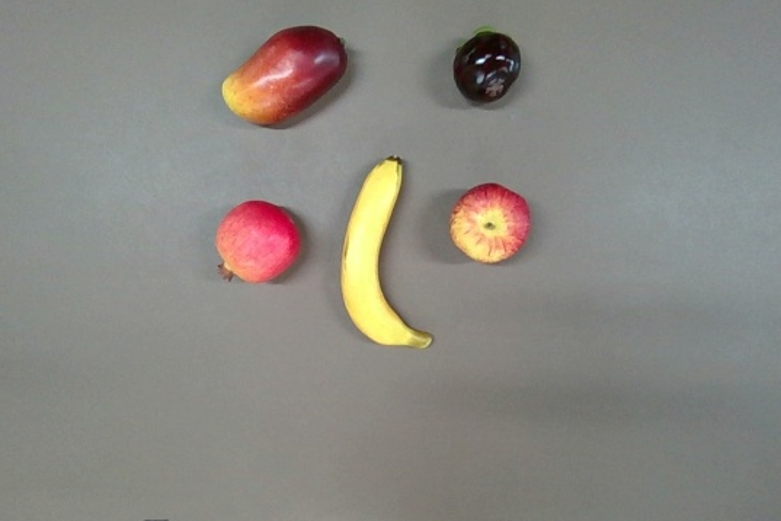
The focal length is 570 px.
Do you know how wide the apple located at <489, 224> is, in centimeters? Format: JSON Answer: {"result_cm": 7}
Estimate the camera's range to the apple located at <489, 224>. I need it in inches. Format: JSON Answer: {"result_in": 20}
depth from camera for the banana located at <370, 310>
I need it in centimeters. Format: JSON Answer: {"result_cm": 56}
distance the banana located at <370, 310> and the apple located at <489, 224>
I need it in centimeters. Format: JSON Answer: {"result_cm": 14}
